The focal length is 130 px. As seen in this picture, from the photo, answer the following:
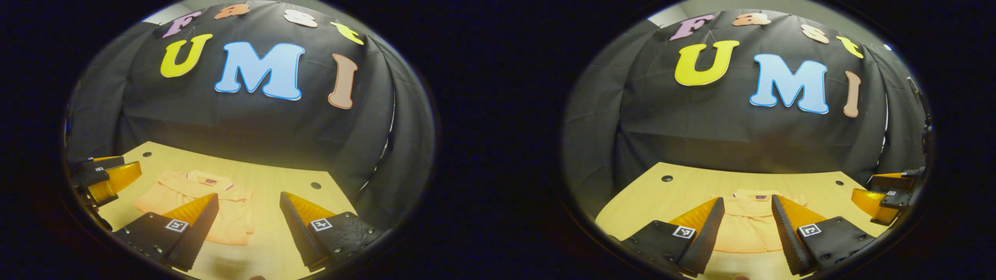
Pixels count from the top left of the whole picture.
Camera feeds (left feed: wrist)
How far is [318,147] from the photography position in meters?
0.54

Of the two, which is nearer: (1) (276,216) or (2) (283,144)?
(1) (276,216)

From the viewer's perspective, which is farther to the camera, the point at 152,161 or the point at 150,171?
the point at 152,161

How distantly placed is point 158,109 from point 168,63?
0.29 metres

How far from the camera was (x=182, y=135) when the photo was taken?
1.875 ft

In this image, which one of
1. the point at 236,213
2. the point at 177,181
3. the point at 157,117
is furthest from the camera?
the point at 157,117

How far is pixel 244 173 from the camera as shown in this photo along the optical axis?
0.51 meters

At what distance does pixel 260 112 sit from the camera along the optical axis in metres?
0.49

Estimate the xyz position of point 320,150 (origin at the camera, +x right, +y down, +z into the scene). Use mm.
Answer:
(356, 43, 546)

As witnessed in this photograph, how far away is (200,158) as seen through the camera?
0.57m

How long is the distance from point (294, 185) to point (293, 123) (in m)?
0.29

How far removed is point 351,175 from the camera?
503mm

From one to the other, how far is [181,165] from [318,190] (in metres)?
0.60

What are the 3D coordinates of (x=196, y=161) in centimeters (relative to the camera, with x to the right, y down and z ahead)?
(-24.5, 9.4, 54.4)

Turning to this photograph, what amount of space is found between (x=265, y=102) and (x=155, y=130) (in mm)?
620

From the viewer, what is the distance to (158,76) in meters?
0.45

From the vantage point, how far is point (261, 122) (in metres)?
0.51

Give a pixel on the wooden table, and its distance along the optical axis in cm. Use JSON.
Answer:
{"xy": [272, 182], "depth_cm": 47.3}

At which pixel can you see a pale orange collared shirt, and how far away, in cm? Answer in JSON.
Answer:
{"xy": [229, 212], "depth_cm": 30.2}
